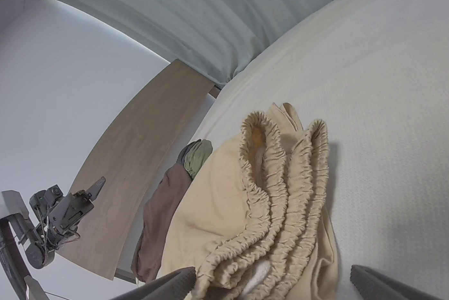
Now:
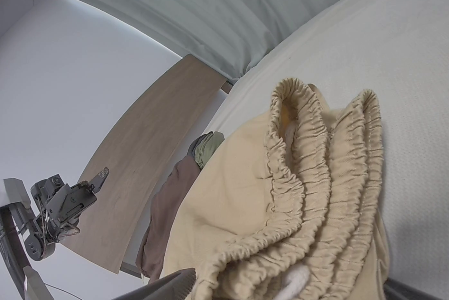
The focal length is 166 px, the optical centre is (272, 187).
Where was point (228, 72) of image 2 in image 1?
[216, 76]
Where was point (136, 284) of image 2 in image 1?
[132, 287]
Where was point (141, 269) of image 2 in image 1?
[136, 274]
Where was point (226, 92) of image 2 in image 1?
[214, 97]
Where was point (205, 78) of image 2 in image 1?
[193, 83]
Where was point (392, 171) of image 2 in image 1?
[344, 186]
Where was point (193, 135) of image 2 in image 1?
[182, 142]
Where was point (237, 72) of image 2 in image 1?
[224, 76]
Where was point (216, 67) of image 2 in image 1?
[204, 72]
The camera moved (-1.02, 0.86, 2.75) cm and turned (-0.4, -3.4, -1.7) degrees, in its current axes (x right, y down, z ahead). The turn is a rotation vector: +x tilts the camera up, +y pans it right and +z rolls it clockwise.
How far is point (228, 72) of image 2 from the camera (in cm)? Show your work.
Match in image 1: (216, 76)
Lens distortion: too large to triangulate
Depth: about 113.9 cm
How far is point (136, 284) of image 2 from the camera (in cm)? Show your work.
Match in image 1: (132, 287)
Lens distortion: too large to triangulate
Depth: about 61.8 cm
